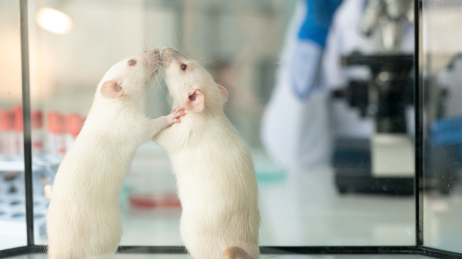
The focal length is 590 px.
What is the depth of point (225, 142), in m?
0.605
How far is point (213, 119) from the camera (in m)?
0.608
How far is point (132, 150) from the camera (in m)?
0.604
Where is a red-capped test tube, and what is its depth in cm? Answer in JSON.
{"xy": [7, 133], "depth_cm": 72.1}
